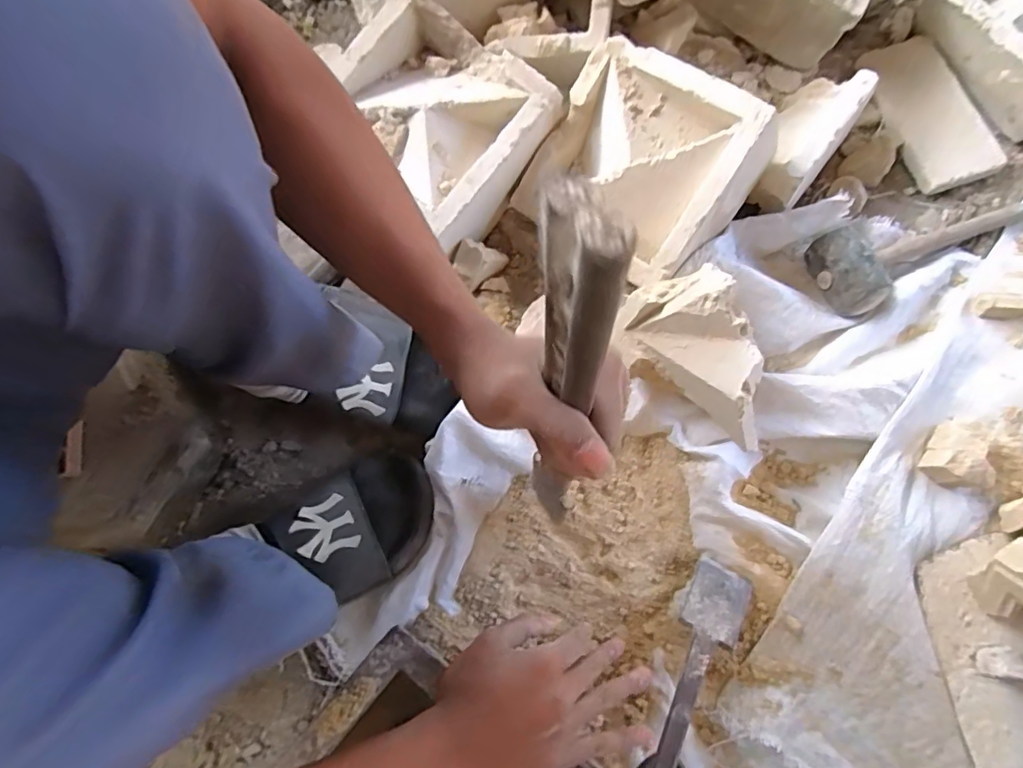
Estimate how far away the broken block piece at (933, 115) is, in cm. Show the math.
Opposite edges: (896, 43), (968, 184)
Actual span ≈ 19.6 cm
Span in the image = √((968 - 896)² + (184 - 43)²) = 158 px
Focal length ≈ 540 px
Distance = focal length × actual span / span in the image = 540 × 19.6 / 158 = 67.0 cm
